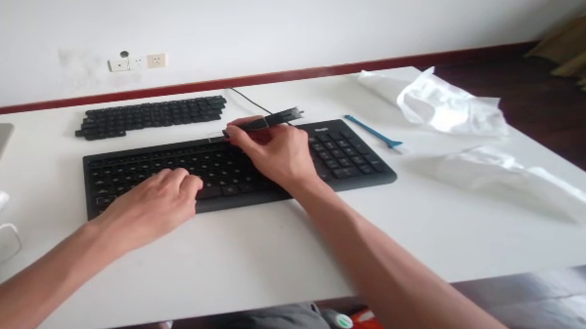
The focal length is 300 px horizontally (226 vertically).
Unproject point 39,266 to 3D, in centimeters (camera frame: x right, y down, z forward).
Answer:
(-22.7, 13.8, 24.0)

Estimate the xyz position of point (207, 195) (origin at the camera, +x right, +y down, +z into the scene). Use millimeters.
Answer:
(-106, 59, 420)

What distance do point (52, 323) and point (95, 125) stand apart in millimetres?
363

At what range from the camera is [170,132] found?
475 mm

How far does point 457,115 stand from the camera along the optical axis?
66.0cm

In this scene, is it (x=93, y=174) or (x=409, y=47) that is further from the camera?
(x=409, y=47)

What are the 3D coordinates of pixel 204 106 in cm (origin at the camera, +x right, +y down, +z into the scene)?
(-14.3, -13.5, 53.8)

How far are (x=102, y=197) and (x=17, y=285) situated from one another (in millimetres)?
172

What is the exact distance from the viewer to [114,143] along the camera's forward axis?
432 millimetres

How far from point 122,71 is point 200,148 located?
3.608ft

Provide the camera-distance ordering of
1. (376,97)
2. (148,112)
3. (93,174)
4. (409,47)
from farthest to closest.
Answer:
1. (409,47)
2. (376,97)
3. (148,112)
4. (93,174)

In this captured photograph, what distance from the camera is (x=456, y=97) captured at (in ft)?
2.259

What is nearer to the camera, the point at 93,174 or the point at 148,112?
the point at 93,174

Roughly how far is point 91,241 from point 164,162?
19.0cm

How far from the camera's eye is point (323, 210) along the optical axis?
0.400 metres

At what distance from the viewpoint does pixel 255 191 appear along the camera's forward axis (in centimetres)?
44.4

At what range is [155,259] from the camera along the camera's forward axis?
1.150ft

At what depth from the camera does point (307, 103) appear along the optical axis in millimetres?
609

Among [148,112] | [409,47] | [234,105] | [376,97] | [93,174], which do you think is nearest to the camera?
[93,174]

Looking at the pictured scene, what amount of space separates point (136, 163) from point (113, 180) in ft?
0.160

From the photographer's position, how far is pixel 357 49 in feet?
5.672

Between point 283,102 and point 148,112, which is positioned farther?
point 283,102

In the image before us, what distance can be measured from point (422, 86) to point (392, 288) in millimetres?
453
